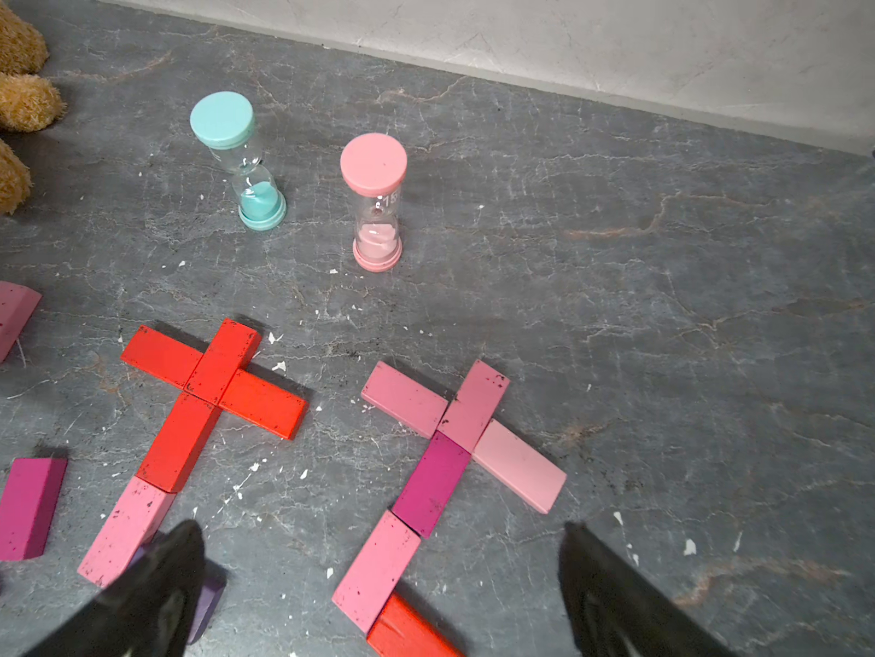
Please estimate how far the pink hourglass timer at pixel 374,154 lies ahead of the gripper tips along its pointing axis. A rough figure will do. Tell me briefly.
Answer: Roughly 202 millimetres ahead of the tips.
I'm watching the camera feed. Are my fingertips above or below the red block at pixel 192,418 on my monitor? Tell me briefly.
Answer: The fingertips appear below the red block at pixel 192,418 in the frame.
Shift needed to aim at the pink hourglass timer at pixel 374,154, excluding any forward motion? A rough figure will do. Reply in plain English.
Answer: 10 millimetres left and 76 millimetres up in the gripper's own frame.
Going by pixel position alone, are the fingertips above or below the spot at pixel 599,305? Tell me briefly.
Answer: The fingertips appear below the spot at pixel 599,305 in the photo.
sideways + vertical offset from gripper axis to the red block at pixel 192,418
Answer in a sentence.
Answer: The in-plane displacement from the gripper axis to the red block at pixel 192,418 amounts to 142 millimetres left and 86 millimetres down.
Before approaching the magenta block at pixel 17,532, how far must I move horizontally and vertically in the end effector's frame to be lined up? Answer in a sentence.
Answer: The in-plane displacement from the gripper axis to the magenta block at pixel 17,532 amounts to 247 millimetres left and 134 millimetres down.
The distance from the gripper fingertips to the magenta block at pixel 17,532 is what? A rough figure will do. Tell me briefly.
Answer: Approximately 297 millimetres.
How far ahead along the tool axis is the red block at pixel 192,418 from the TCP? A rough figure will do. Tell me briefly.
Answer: 149 millimetres in the pointing direction.
